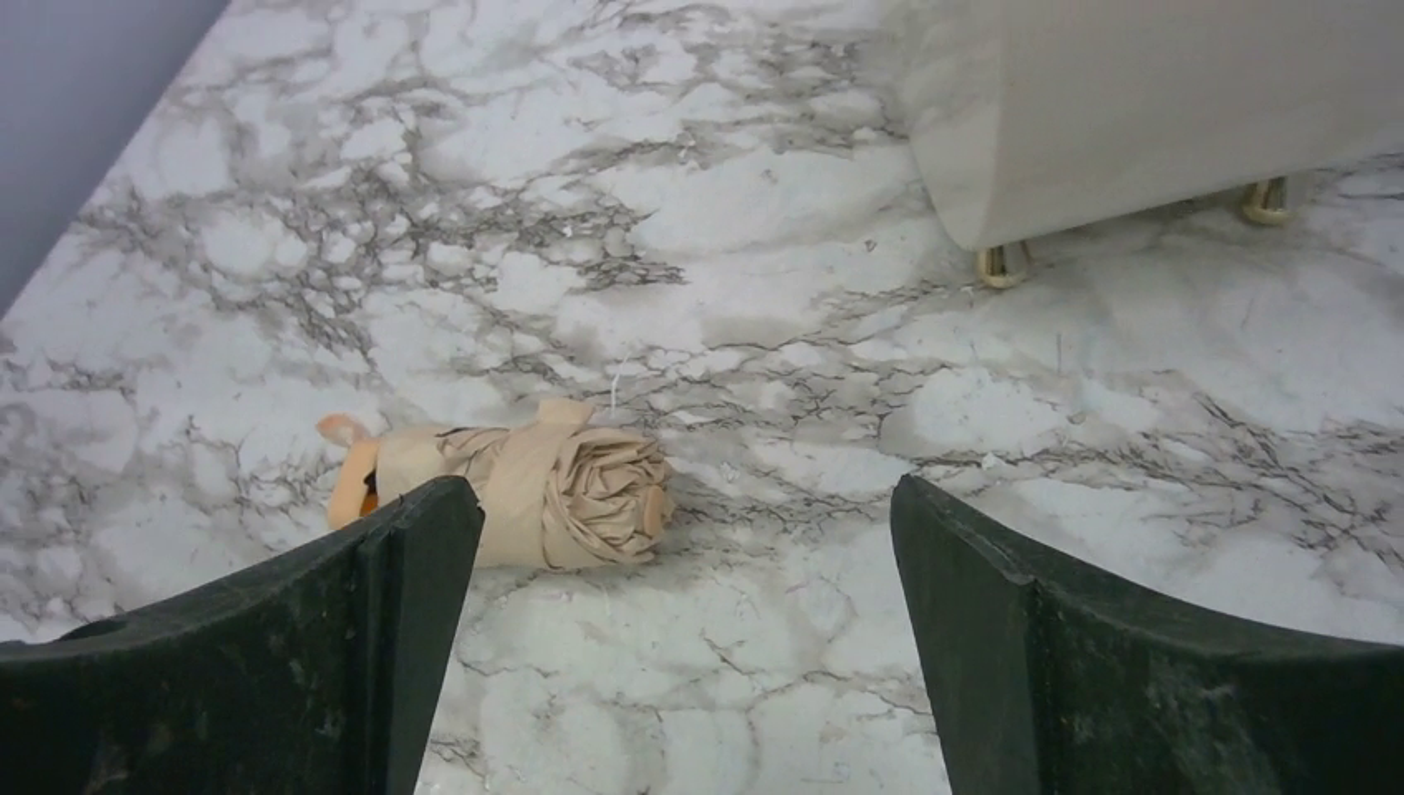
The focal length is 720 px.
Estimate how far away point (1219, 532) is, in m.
0.294
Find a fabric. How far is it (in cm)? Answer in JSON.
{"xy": [568, 479], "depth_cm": 31.2}
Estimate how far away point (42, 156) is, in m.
0.607
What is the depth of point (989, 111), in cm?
23.1
